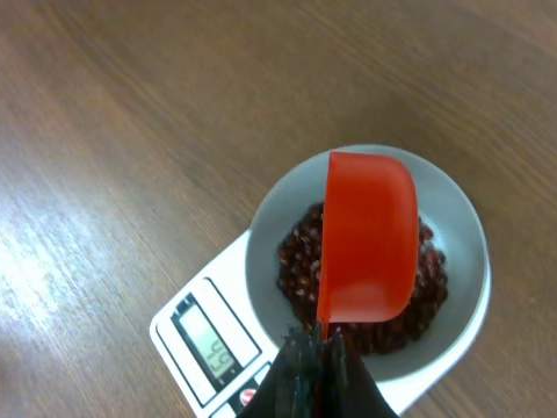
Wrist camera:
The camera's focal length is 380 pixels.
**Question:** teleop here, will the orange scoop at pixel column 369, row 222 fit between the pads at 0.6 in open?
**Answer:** no

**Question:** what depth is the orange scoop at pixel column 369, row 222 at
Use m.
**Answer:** roughly 0.107 m

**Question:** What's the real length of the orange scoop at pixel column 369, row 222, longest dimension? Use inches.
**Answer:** roughly 2.0 in

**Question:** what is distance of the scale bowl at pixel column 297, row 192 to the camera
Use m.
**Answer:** roughly 0.222 m

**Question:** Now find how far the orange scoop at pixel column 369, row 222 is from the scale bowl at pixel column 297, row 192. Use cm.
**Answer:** roughly 11.9 cm

